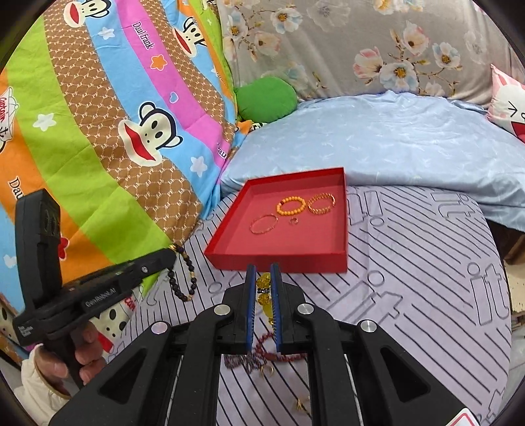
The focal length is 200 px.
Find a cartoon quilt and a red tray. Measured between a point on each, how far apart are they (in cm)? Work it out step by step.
Cartoon quilt: at (117, 101), depth ≈ 37.1 cm
Red tray: at (312, 246), depth ≈ 33.9 cm
Gap in the image plane ≈ 60.2 cm
Depth gap = 37.1 - 33.9 = 3.2 cm
Straight-line distance = √(gap in the image plane² + depth gap²) = √(60.2² + 3.2²) = 60.3 cm
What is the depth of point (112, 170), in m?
0.388
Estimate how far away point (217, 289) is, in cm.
33.7
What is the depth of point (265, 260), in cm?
30.2
